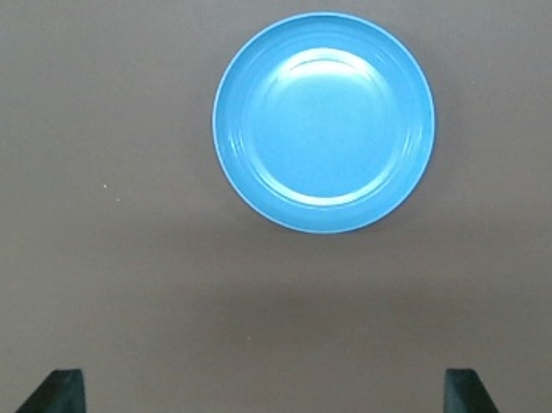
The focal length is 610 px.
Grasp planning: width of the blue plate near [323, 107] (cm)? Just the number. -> 19.7
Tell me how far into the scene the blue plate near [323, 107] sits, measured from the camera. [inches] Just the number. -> 22.0
